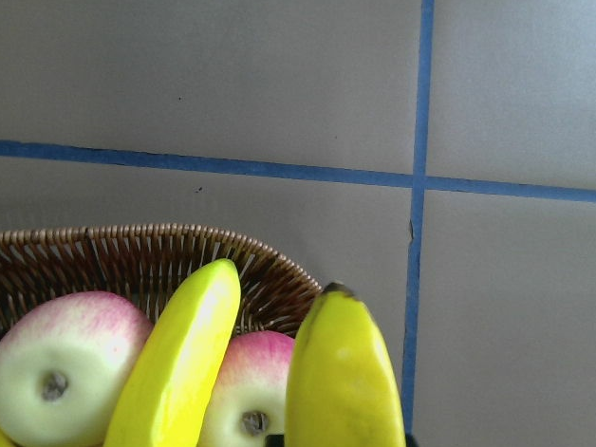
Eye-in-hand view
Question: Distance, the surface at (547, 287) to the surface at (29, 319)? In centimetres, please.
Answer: approximately 35.5 cm

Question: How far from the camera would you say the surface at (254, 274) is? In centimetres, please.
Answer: approximately 27.4 cm

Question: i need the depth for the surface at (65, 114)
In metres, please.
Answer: approximately 0.280 m

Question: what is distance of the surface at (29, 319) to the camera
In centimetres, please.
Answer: approximately 21.4 cm

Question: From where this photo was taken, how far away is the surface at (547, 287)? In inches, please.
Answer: approximately 13.7 in

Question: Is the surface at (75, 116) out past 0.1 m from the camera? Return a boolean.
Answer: true

